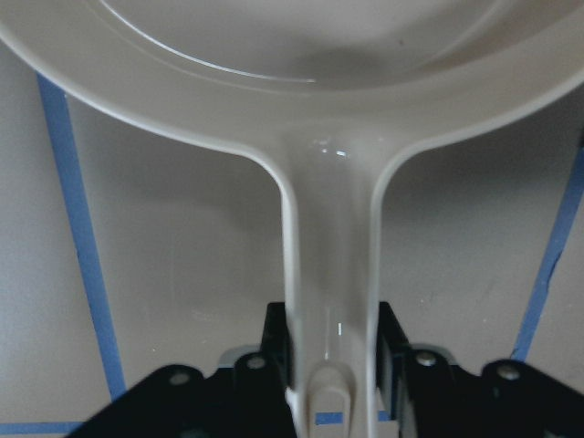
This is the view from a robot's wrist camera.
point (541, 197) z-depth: 21.1 cm
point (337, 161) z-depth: 15.1 cm
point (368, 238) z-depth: 15.0 cm
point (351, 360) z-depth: 15.4 cm
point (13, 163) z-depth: 18.6 cm
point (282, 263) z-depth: 21.8 cm
